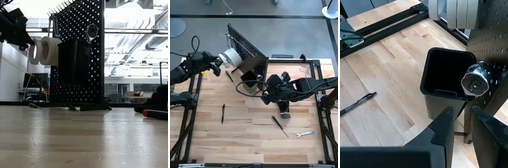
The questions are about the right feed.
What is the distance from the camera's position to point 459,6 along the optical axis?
285mm

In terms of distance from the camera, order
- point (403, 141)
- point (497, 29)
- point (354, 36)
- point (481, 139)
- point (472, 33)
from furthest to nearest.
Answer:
point (354, 36) → point (403, 141) → point (472, 33) → point (497, 29) → point (481, 139)

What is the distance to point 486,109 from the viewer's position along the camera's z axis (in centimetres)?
19.5

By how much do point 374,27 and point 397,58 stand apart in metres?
0.180

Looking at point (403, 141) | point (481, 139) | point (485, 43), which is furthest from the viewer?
point (403, 141)

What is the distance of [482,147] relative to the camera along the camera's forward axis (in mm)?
77

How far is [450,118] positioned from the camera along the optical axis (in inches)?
3.27

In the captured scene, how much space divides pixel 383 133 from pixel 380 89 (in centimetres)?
13.3

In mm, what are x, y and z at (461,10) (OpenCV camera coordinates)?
(69, -137, 288)

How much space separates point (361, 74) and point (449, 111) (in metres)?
0.485

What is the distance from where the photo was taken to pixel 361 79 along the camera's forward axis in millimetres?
517

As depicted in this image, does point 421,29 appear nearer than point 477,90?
No

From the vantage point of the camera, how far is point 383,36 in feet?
2.018

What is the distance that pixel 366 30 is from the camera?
2.049 feet

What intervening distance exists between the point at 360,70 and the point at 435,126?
1.677 ft

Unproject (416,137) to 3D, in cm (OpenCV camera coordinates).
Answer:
(-0.3, 2.2, 6.6)

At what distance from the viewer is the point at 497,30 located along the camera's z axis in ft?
0.617

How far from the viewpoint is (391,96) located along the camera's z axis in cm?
47.7

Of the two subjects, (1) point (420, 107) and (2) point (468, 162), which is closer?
(2) point (468, 162)

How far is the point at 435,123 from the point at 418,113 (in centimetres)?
37.1

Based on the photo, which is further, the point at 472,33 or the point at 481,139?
the point at 472,33

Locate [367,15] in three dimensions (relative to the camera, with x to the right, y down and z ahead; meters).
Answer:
(-0.227, -0.282, 0.697)

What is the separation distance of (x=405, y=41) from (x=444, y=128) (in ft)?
1.860
